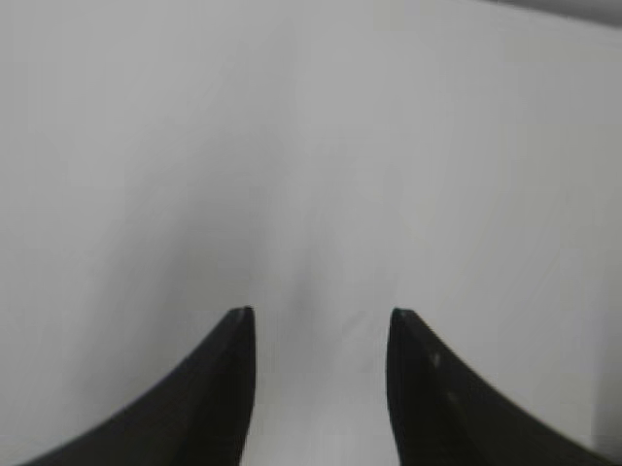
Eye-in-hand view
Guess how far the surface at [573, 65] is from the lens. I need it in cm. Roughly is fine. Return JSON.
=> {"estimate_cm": 28}
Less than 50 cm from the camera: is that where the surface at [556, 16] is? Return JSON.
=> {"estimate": true}
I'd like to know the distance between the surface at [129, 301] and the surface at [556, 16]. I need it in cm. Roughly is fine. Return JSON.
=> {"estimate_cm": 29}
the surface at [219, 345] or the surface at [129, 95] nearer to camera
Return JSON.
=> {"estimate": "surface at [219, 345]"}
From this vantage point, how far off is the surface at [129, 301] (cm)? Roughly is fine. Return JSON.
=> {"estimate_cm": 21}
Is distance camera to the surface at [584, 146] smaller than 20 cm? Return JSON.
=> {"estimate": false}
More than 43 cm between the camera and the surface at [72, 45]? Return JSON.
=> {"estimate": false}
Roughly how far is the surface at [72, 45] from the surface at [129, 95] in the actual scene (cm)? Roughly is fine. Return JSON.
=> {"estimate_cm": 4}
